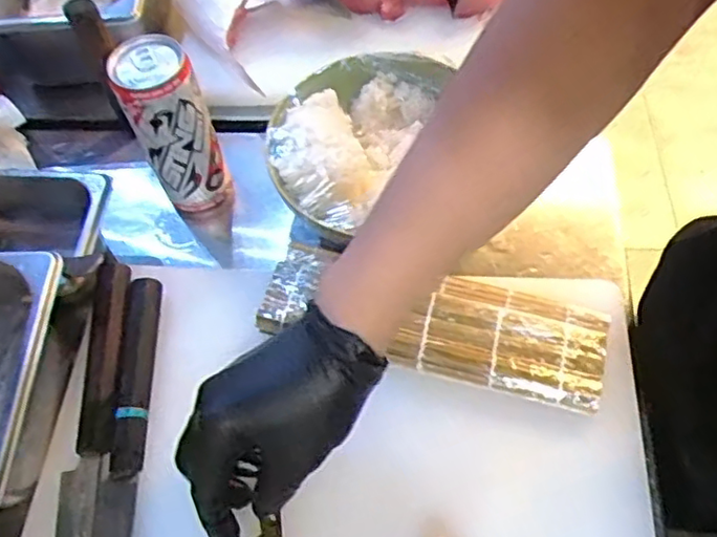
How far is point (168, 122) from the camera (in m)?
0.50
